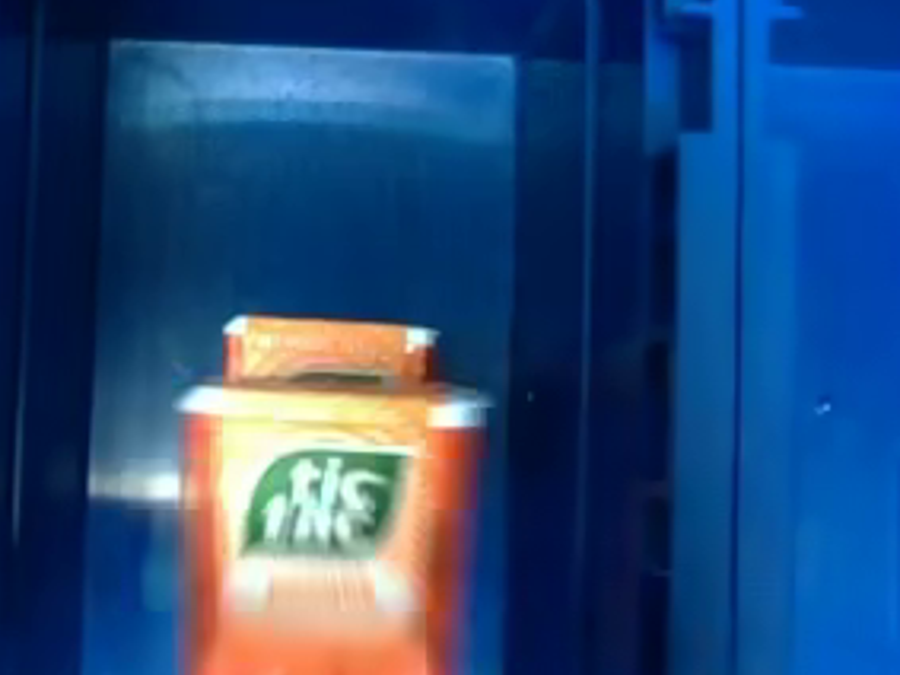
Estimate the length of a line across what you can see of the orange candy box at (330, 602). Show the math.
Actual size ~ 4.2 cm
Edges: (183, 593), (459, 611)
Size in pixels = sqrt((459 - 183)**2 + (611 - 593)**2) = 277 px
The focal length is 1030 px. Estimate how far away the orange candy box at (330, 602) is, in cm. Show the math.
Depth = focal length * actual size / size in pixels = 1030 * 4.2 / 277 = 15.6 cm
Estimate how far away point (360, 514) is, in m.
0.153
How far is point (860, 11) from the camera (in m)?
0.186
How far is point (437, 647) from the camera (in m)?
0.156
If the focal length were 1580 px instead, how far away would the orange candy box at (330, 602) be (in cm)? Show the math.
Depth = focal length * actual size / size in pixels = 1580 * 4.2 / 277 = 24.0 cm
